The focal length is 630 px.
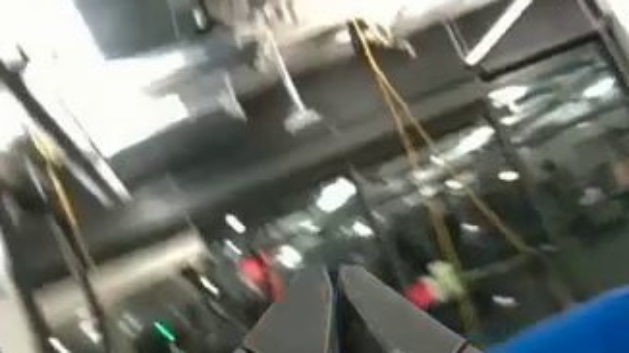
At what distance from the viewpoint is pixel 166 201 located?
526.5 centimetres

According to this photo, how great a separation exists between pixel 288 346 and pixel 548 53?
20.689 feet

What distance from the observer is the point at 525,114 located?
5766 mm

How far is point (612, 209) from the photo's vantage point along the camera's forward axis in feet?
17.86

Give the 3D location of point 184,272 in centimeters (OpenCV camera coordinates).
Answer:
(-105.8, 78.1, 505.8)

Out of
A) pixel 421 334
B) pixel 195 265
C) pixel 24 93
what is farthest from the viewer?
pixel 195 265

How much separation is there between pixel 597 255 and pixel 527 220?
0.64m

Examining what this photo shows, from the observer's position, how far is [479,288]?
17.661 feet

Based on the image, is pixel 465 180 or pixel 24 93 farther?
pixel 465 180

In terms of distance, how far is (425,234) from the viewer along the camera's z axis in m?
5.45

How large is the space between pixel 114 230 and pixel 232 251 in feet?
3.24

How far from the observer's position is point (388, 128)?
566.0cm

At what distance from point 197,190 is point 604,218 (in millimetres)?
3476

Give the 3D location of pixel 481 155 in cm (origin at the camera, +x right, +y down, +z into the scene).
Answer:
(146.6, -18.5, 565.8)

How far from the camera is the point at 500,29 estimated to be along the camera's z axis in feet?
19.03

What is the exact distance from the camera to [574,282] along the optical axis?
17.801ft

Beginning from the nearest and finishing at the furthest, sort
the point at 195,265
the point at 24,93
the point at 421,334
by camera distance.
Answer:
the point at 421,334, the point at 24,93, the point at 195,265

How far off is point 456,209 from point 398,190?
0.53m

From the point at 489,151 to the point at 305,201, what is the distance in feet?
5.57

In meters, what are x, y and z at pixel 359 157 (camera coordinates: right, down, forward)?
(0.389, -0.167, 5.572)

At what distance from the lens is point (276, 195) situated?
540.2 cm

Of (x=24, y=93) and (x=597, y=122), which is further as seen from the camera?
(x=597, y=122)
